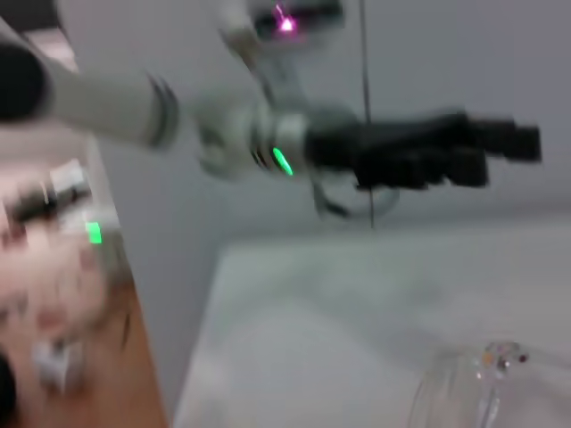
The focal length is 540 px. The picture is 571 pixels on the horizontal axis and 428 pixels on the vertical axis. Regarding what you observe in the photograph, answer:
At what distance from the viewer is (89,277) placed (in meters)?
2.40

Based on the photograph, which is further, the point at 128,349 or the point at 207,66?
the point at 128,349

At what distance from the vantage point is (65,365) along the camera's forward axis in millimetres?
1758

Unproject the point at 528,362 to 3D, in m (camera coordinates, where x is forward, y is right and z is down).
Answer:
(0.536, 0.233, 0.145)

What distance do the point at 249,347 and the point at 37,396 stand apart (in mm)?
1452

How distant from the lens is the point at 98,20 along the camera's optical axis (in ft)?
2.09

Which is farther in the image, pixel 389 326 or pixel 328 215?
pixel 328 215

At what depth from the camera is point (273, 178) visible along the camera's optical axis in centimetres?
76.2

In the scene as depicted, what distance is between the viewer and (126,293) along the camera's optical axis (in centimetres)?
225.8

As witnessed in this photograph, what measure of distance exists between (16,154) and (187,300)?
4046 mm

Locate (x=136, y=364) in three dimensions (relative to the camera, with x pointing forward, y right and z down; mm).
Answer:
(1830, -519, 501)

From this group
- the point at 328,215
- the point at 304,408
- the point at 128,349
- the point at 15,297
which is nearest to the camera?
the point at 304,408

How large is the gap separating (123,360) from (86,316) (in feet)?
1.20

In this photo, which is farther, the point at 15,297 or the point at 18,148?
the point at 18,148

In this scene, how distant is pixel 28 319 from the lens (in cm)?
214.8

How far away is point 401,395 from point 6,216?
121.40 inches

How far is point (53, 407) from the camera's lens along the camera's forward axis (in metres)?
1.68

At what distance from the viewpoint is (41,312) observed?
218.6 cm

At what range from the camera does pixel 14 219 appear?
3.03 meters

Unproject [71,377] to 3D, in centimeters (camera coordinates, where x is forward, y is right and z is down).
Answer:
(177.0, -71.2, 52.7)

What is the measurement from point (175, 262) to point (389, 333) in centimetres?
35.5

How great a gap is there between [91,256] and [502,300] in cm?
229.0

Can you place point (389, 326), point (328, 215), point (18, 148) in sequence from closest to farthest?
point (389, 326) < point (328, 215) < point (18, 148)
